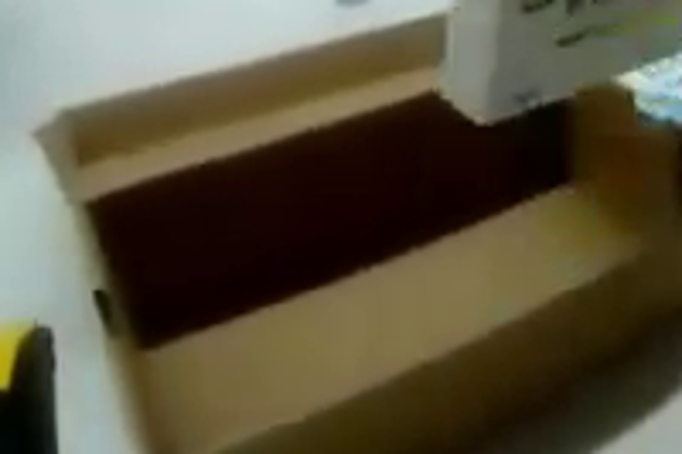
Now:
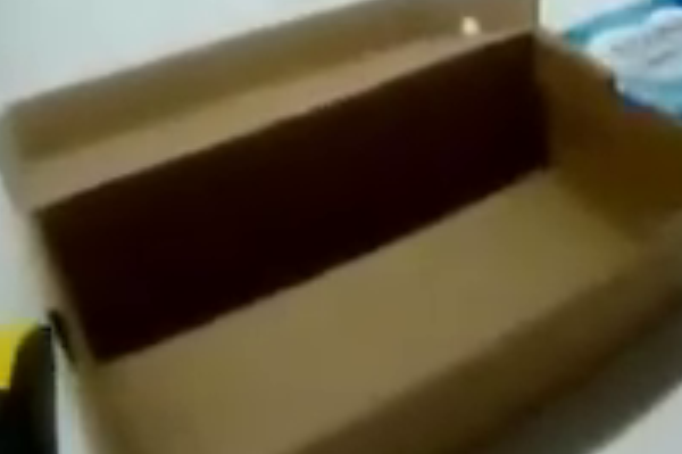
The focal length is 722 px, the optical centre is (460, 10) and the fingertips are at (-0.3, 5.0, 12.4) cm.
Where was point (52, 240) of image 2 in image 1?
[102, 230]
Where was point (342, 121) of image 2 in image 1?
[377, 131]
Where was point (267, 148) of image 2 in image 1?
[305, 153]
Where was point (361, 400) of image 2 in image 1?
[387, 387]
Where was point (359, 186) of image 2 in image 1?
[392, 190]
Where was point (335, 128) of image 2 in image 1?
[370, 137]
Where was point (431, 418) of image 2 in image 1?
[451, 394]
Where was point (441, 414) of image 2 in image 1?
[461, 392]
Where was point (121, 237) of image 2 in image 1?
[167, 229]
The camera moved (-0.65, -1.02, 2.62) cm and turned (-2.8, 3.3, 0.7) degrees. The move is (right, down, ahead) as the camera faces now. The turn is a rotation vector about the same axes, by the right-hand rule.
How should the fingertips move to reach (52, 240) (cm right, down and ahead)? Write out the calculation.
Same point in image 1: (102, 230)
Lens distortion: too large to triangulate
Estimated depth ≈ 27.2 cm
Right of the camera ≈ -18.1 cm
Down from the camera ≈ 10.2 cm
From the fingertips = (right, down, depth) - fingertips = (-18.1, 10.2, 27.2) - (-0.3, 5.0, 12.4) = (-17.8, 5.2, 14.8) cm
Between the fingers? no
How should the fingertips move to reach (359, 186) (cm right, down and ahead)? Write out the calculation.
Same point in image 1: (392, 190)
Lens distortion: small
With the camera's turn undone = (392, 190) rotated by (2.8, -3.3, -0.7) degrees = (353, 155)
Parallax in y = 155 - 186 = -31 px
Pixels from centre = 155 - 10 = 145 px
Depth = (focal length × move down - pixels from centre × move ahead) / parallax = (722 × (-1.02) - 145 × 2.62) / (-31) = (-736.44 - 379.9) / (-31) = -1116.34 / (-31) = 36.0 cm
Right of the camera ≈ -5.2 cm
Down from the camera ≈ 9.0 cm
From the fingertips = (right, down, depth) - fingertips = (-5.2, 9.0, 36.0) - (-0.3, 5.0, 12.4) = (-4.9, 4.0, 23.6) cm
Between the fingers? no
